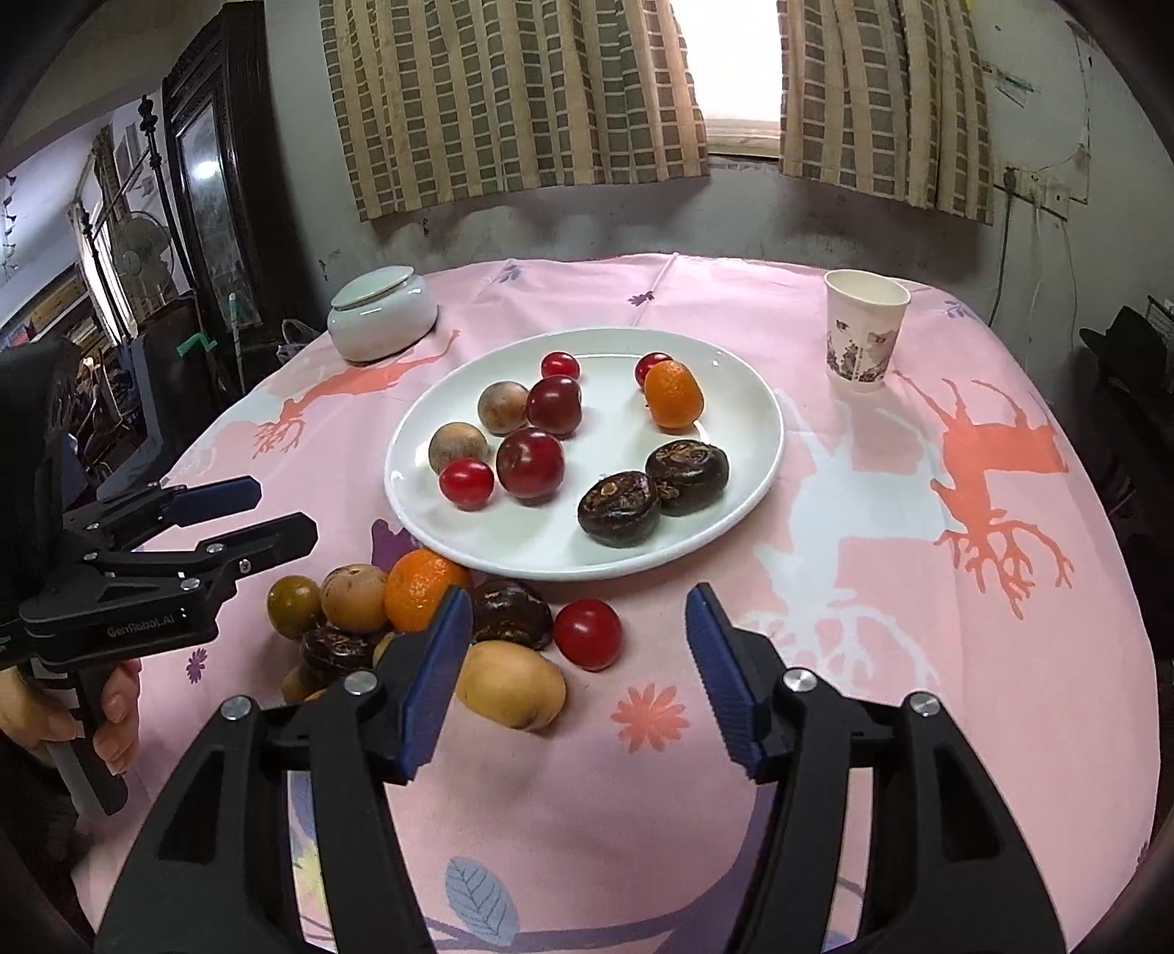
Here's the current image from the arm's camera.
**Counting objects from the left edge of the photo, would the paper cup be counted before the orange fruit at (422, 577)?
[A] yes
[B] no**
B

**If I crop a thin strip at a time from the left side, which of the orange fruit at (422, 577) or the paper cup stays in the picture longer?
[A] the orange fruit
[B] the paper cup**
B

